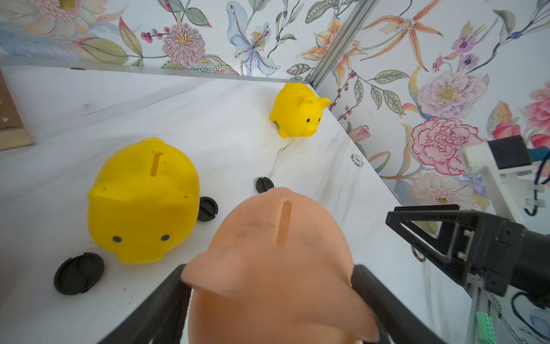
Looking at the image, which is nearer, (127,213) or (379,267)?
(127,213)

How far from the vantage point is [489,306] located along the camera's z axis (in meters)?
0.47

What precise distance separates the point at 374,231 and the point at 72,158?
0.54 m

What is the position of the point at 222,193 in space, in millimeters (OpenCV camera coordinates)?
(-80, 39, 311)

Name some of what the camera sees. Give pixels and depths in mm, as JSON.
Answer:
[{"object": "yellow piggy bank", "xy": [143, 199], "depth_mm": 164}]

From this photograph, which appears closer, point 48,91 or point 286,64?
point 48,91

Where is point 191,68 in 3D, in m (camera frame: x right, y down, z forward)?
(-0.192, -0.221, 0.459)

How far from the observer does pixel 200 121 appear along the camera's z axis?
14.44 inches

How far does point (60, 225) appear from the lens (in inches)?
8.11

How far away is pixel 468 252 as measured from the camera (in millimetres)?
169

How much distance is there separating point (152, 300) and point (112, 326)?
0.618ft

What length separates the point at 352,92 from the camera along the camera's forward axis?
64.8 cm

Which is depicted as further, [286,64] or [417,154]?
[286,64]

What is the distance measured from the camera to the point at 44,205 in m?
0.21

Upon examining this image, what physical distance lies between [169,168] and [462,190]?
2.161 ft

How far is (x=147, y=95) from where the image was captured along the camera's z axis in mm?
342

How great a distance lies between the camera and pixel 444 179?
51.1 cm

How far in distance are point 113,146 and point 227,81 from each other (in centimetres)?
28.3
